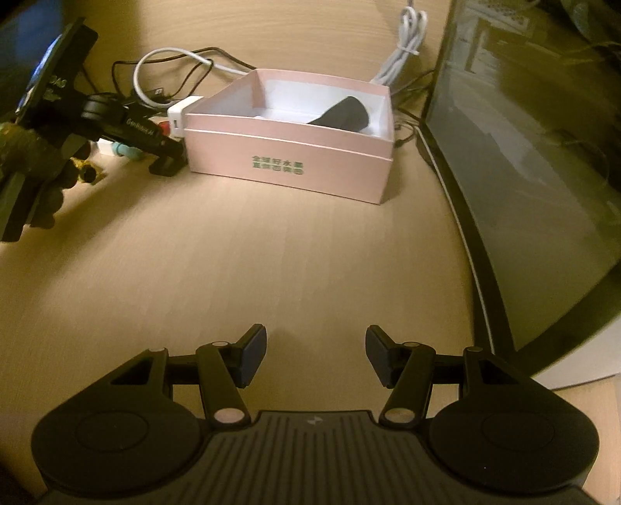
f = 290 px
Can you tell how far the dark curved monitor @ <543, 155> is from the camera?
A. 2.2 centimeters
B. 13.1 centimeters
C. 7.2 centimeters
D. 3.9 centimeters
B.
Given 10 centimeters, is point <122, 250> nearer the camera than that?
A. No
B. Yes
A.
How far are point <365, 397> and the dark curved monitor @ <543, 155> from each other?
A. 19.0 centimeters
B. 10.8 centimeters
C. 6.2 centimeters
A.
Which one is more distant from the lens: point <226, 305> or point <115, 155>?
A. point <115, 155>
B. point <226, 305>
A.
